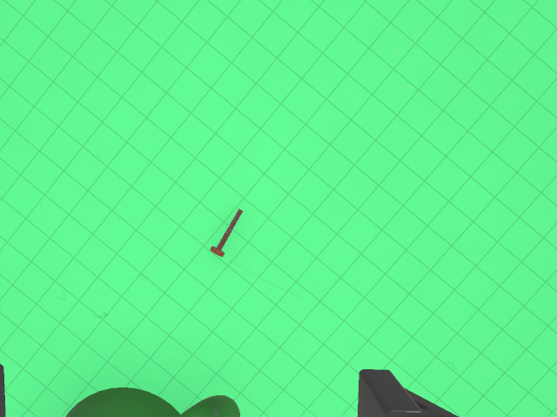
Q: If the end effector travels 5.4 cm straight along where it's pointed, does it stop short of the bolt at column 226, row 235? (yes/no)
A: yes
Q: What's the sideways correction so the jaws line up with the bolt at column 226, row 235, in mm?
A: Looks like 13 mm to the right.
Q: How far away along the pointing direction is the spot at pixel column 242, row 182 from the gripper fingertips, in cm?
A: 12.3 cm from the fingertips.
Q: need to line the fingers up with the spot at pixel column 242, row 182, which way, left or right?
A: It's right for the spot at pixel column 242, row 182.
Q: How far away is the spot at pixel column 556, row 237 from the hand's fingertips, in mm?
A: Close to 211 mm.
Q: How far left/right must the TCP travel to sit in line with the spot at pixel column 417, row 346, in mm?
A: Maybe 107 mm to the right.
